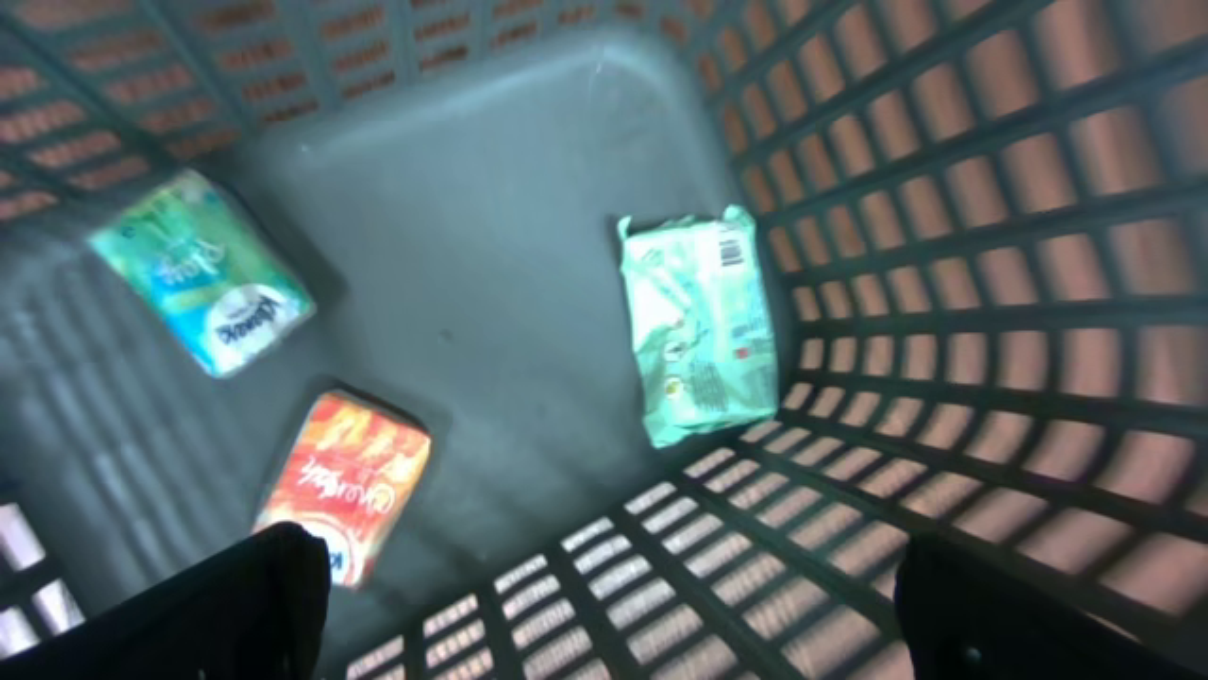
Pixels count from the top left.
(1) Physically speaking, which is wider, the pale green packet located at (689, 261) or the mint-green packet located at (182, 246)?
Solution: the pale green packet
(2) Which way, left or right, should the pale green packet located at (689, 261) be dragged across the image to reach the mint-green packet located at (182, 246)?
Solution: left
